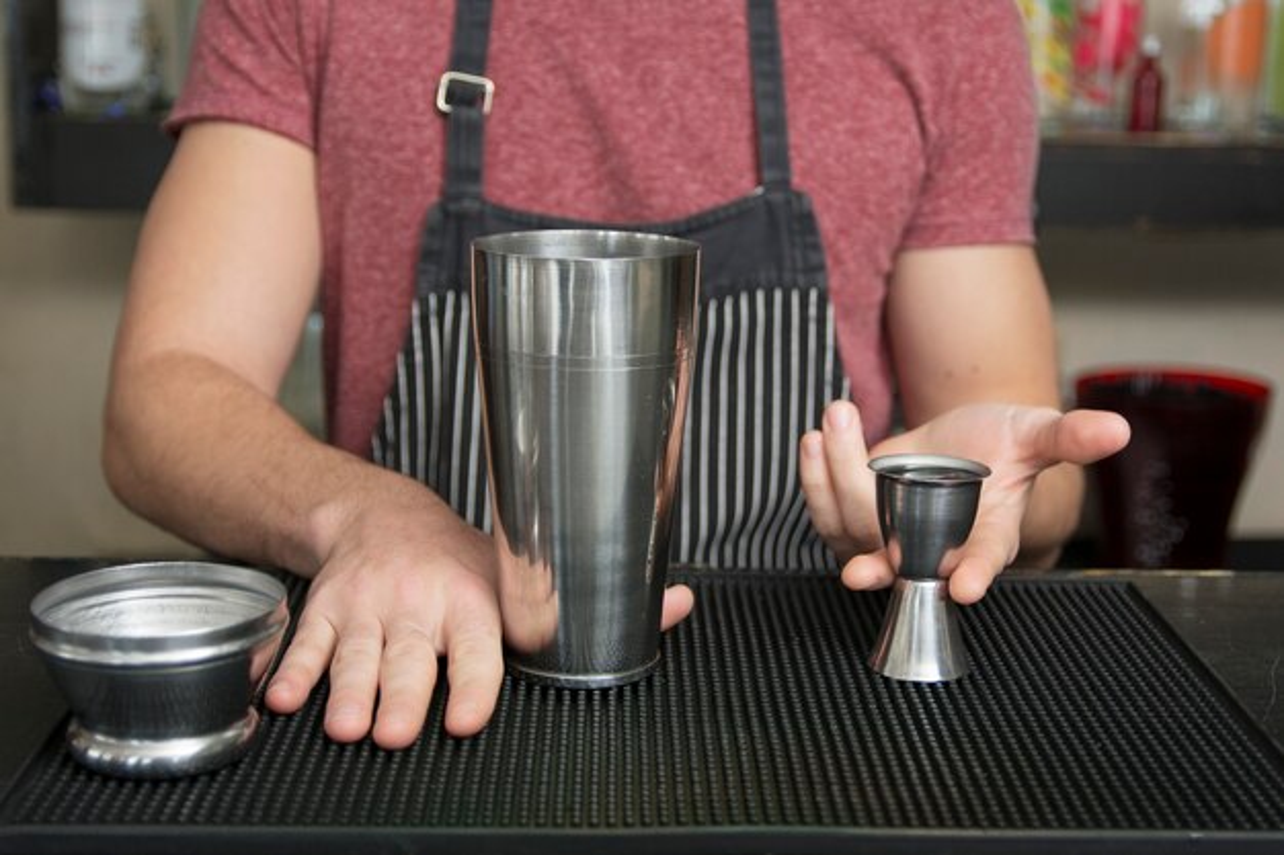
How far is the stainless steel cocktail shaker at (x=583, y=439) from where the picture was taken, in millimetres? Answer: ~1044 millimetres
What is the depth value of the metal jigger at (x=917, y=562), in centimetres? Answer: ~109.4 centimetres
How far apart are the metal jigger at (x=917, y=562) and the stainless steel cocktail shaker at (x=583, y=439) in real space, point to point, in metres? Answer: ~0.148 metres
